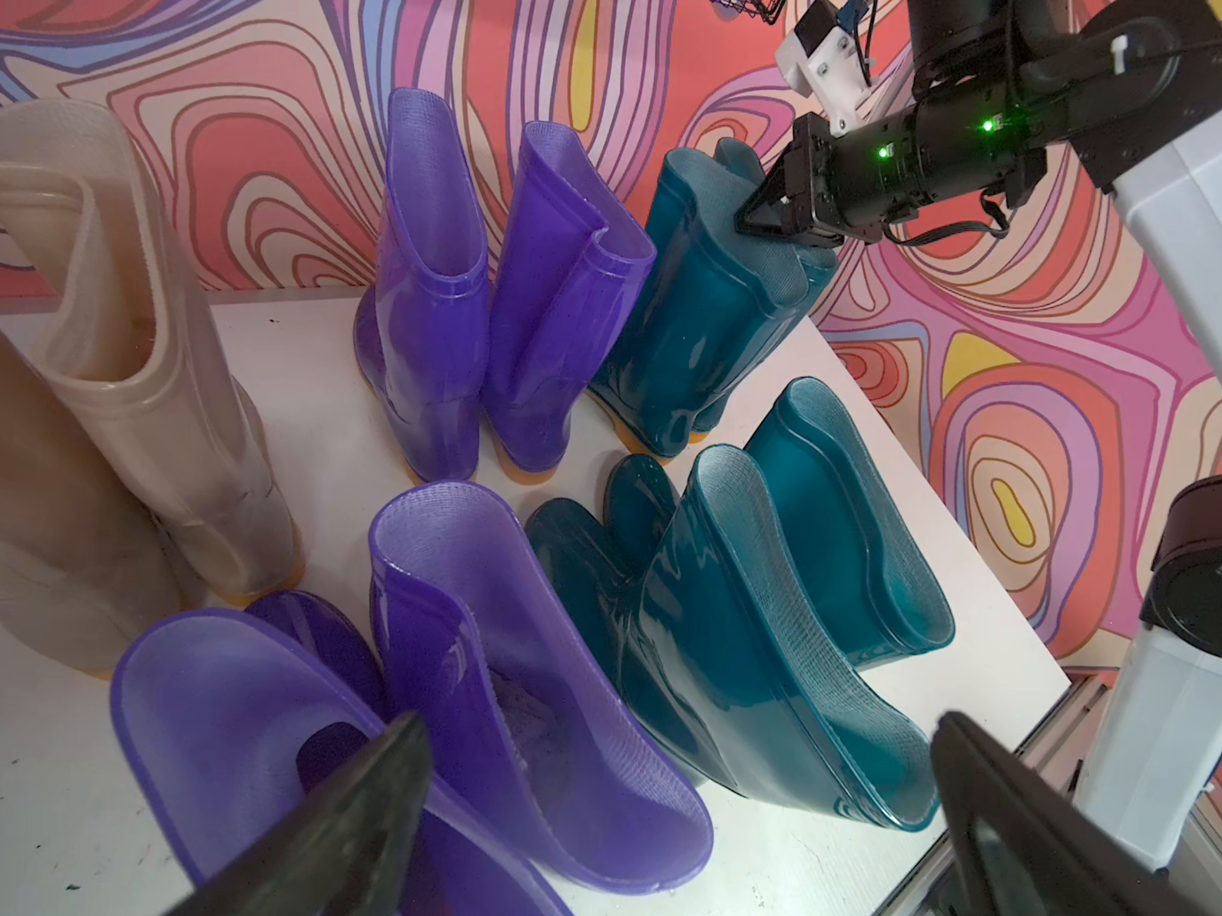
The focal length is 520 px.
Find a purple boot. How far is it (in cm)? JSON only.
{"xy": [423, 309], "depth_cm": 28.7}
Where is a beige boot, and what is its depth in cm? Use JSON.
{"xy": [147, 302], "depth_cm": 21.1}
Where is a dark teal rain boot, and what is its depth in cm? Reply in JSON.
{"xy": [869, 580], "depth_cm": 29.6}
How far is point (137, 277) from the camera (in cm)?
21.1
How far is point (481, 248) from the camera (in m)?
0.283
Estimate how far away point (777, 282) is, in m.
0.391
